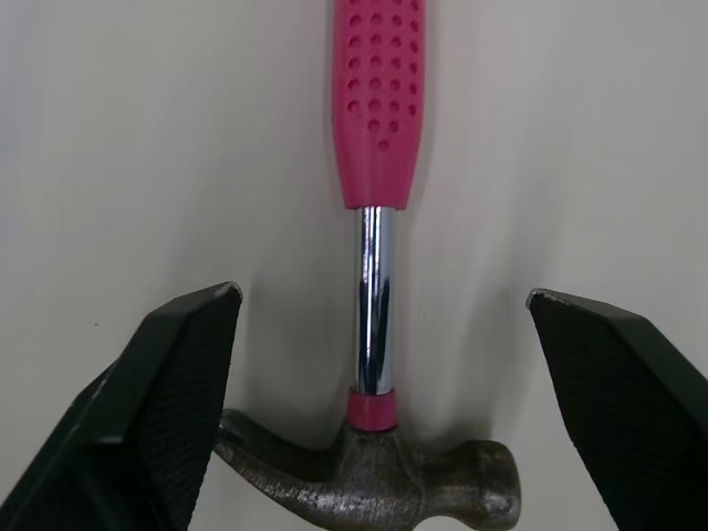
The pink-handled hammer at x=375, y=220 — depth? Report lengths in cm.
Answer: Its depth is about 10.1 cm.
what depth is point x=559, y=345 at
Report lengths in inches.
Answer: Maybe 3.5 in.
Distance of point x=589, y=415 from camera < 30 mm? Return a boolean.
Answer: false
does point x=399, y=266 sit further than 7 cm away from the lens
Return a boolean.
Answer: true
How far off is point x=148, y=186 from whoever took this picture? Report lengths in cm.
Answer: Estimated at 10.1 cm.
